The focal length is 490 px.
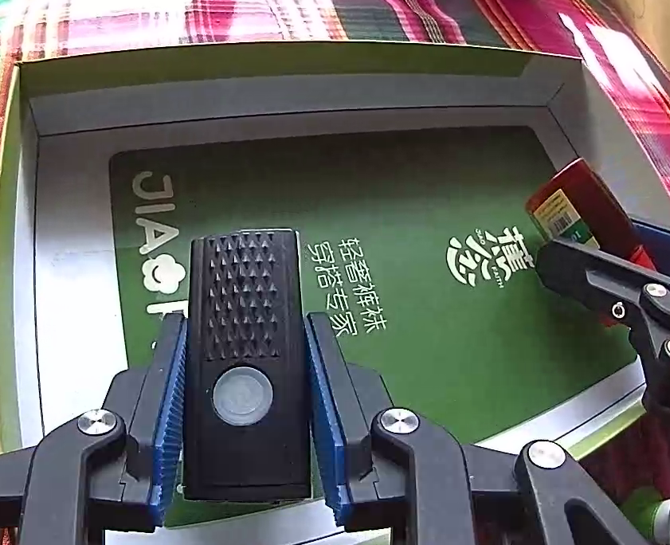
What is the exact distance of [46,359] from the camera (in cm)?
11.5

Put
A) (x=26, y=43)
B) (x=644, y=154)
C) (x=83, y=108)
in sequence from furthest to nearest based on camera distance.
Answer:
(x=644, y=154)
(x=26, y=43)
(x=83, y=108)

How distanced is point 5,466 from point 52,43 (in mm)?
176

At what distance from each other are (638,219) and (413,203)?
0.093m

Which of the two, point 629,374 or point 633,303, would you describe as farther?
point 629,374

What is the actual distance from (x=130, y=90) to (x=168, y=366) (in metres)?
0.097

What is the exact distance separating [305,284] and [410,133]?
84mm

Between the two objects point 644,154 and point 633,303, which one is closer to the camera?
point 633,303

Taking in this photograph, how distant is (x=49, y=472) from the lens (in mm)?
62

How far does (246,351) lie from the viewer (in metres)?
0.111

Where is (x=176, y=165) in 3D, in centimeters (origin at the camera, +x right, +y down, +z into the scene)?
(-5.3, -3.5, 15.5)

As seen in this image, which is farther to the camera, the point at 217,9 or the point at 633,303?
the point at 217,9

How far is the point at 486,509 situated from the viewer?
0.242 ft

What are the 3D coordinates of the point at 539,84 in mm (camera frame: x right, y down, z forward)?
(102, -85, 209)

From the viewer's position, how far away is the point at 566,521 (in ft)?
0.211

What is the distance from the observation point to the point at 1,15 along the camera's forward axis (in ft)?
0.538

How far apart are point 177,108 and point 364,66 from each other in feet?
0.227

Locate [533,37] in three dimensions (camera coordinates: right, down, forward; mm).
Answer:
(138, -146, 279)

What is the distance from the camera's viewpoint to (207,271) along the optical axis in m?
0.117

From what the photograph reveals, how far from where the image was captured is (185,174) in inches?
6.08

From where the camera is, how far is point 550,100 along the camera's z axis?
0.221m

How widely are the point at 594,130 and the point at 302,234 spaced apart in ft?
0.513

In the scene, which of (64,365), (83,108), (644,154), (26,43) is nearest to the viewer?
(64,365)
